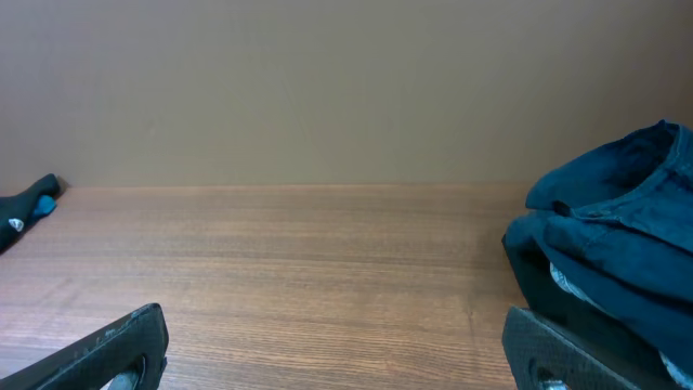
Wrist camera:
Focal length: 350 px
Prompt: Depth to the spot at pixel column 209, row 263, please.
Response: Approximately 17.6 inches.

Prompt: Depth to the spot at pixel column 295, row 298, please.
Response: Approximately 14.8 inches.

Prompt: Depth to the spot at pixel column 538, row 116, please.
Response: Approximately 21.3 inches.

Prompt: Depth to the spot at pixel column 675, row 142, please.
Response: Approximately 12.2 inches.

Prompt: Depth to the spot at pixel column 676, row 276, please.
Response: Approximately 8.4 inches.

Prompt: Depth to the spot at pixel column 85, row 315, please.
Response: Approximately 14.8 inches.

